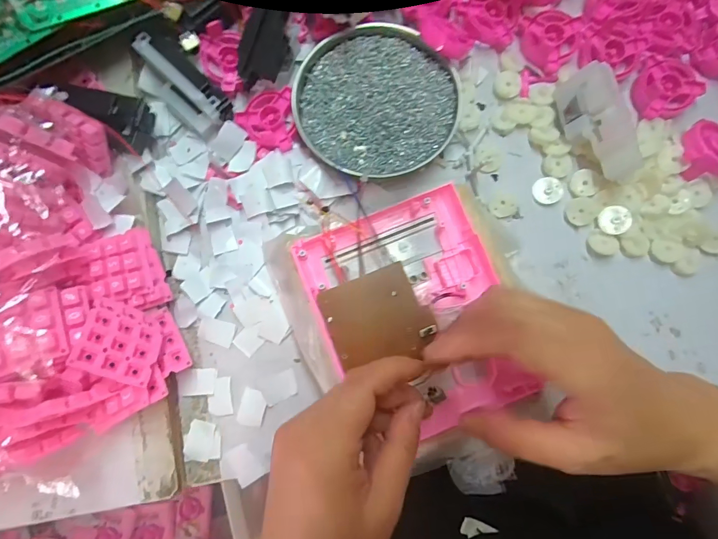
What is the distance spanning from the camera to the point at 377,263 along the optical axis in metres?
0.30

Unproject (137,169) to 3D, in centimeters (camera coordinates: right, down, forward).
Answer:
(-18.9, -8.5, 34.3)

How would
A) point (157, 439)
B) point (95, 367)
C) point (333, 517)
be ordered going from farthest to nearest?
point (157, 439) → point (95, 367) → point (333, 517)

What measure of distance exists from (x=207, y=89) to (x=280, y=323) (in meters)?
0.20

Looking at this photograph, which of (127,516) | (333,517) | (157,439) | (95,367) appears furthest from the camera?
(127,516)

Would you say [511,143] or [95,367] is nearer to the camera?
[95,367]

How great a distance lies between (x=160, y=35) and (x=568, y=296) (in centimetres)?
40.3

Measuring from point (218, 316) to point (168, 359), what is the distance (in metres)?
0.05

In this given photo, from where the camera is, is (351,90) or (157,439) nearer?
(157,439)

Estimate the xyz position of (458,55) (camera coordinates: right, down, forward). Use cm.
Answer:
(9.0, -19.4, 36.5)

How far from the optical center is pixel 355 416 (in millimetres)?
194

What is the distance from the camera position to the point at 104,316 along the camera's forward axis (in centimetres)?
28.0

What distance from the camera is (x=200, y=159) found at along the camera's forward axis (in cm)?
34.9

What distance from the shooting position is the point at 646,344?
32.8cm

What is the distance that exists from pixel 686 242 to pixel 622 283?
0.193 feet

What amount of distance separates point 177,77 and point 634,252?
1.319 ft

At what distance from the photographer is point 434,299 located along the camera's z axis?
0.30m

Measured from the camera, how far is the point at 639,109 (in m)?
0.35

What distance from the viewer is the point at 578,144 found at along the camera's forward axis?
34.5 centimetres

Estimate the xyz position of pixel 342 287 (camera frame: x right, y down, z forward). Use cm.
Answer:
(-1.3, 1.4, 30.3)

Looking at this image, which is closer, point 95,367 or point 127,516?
point 95,367

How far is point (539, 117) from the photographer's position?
1.142 ft

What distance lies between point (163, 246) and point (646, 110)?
43.0cm
